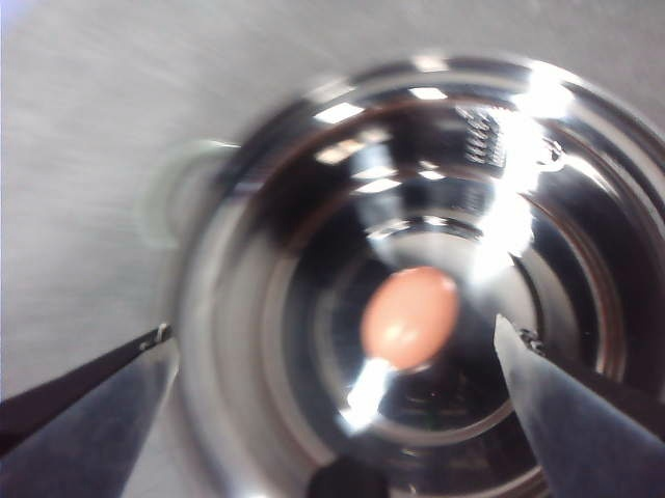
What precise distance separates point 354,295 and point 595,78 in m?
0.24

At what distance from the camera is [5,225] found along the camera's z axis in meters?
0.42

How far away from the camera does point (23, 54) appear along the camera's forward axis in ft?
1.64

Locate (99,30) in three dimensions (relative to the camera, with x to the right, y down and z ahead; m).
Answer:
(-0.250, -0.226, 0.488)

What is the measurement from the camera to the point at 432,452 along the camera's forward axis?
0.27 meters

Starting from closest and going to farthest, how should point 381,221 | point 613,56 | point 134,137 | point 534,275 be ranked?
point 534,275 → point 381,221 → point 613,56 → point 134,137

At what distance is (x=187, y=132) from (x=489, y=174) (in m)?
0.28

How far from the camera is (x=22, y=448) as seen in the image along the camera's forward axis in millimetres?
73

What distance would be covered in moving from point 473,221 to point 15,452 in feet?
0.87

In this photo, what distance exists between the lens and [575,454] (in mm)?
99

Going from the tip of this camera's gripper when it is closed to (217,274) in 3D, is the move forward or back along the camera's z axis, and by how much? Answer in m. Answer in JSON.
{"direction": "forward", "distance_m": 0.103}

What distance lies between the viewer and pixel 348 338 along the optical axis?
300 millimetres

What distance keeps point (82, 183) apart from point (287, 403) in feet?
0.97

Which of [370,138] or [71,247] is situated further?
[71,247]

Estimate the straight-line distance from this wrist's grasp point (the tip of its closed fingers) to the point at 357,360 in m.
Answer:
0.17

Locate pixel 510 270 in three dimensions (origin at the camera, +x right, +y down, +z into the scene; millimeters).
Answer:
(104, 14, 289)

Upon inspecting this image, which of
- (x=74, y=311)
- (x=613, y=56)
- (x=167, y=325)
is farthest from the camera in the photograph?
(x=74, y=311)

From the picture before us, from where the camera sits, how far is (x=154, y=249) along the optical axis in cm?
38.3

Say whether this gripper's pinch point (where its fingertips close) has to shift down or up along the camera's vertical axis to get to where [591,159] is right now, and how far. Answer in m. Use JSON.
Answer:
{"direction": "up", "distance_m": 0.063}

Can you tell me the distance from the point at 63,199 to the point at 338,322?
0.29m

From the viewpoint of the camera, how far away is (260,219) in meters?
0.25

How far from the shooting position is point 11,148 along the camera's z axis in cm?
45.3

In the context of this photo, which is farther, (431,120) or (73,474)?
(431,120)

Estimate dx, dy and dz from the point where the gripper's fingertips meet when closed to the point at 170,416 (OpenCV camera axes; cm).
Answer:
(-7.1, 4.5, 6.4)

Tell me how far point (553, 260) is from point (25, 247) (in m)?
0.42

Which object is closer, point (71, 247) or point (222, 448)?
point (222, 448)

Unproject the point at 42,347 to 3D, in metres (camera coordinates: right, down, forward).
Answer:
(-0.236, 0.079, 0.372)
